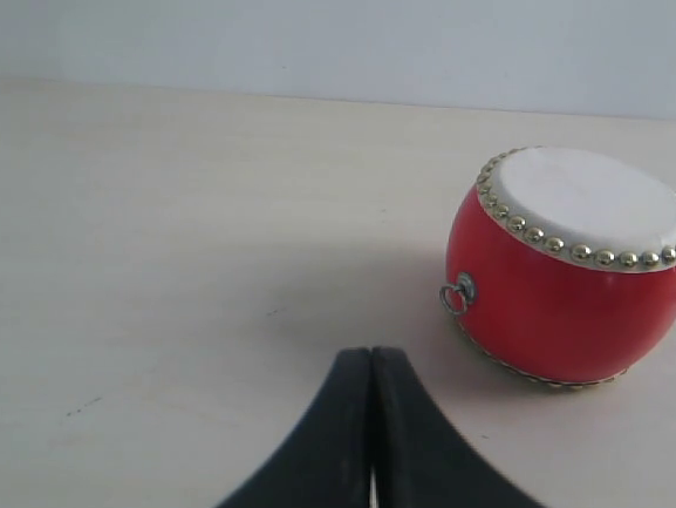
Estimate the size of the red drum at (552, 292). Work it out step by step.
Physical span ≈ 14.1 cm
Edges: (514, 370), (618, 162)
Span in the image = √((618 − 514)² + (370 − 162)²) = 233 px
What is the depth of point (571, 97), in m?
0.691
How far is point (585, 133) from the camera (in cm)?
65.8
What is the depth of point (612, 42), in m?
0.653
